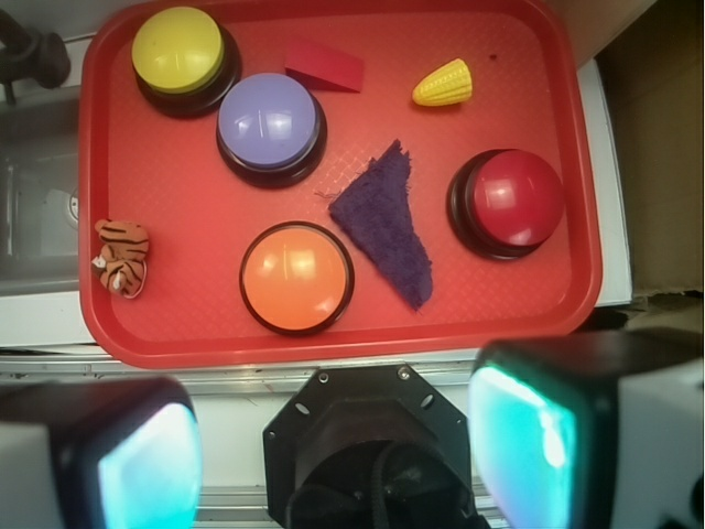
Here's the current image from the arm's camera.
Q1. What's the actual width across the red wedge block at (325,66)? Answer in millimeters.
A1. That'd be about 37mm.

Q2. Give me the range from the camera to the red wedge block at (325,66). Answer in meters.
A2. The depth is 0.293m.

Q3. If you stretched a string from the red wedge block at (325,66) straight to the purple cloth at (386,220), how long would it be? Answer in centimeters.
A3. ~13.8cm

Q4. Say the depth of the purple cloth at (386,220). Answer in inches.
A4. Maybe 11.1in.

